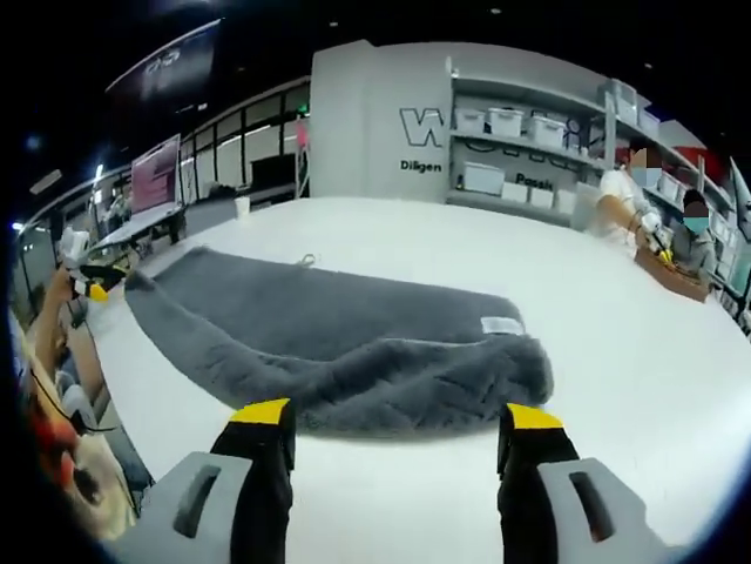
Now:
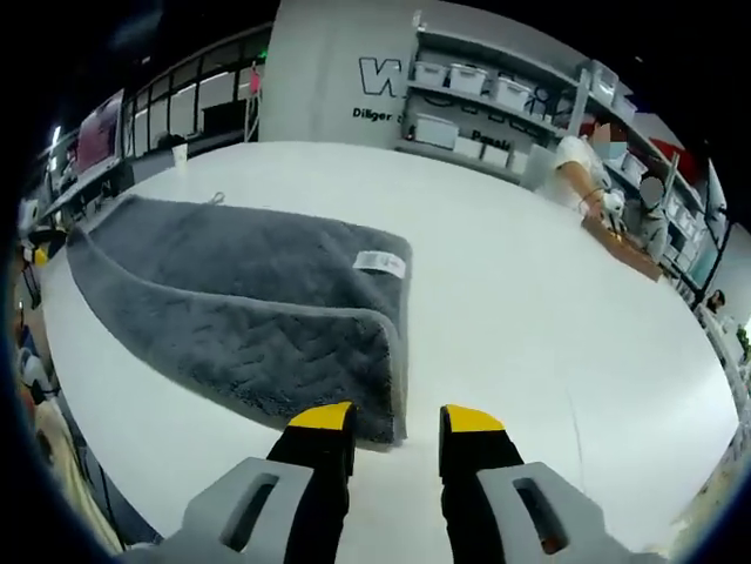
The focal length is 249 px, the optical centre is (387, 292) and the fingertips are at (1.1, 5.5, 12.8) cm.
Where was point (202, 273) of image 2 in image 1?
[328, 343]
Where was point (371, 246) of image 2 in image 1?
[489, 311]
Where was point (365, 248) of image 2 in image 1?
[485, 314]
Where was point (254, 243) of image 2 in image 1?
[375, 313]
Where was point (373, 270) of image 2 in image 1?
[500, 333]
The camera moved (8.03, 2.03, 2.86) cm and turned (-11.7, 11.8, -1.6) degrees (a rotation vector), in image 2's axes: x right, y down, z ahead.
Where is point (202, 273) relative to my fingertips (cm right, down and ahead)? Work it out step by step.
Same point in image 1: (328, 343)
Lens distortion: too large to triangulate
Depth ≈ 19.8 cm
Right of the camera ≈ -18.6 cm
Down from the camera ≈ -1.9 cm
From the fingertips = (right, down, depth) − fingertips = (-18.6, -1.9, 19.8) − (1.1, 5.5, 12.8) = (-19.7, -7.4, 7.0) cm
Between the fingers? no
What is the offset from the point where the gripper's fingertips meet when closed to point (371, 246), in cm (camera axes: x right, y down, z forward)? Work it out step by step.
Same point in image 1: (489, 311)
Lens distortion: too large to triangulate
Depth ≈ 27.5 cm
Right of the camera = (x − centre x) × depth / focal length = (371 − 387) × 27.5 / 249 = -1.8 cm
Down from the camera = (y − centre y) × depth / focal length = (246 − 292) × 27.5 / 249 = -5.1 cm
From the fingertips = (right, down, depth) − fingertips = (-1.8, -5.1, 27.5) − (1.1, 5.5, 12.8) = (-2.9, -10.6, 14.7) cm
Between the fingers? no
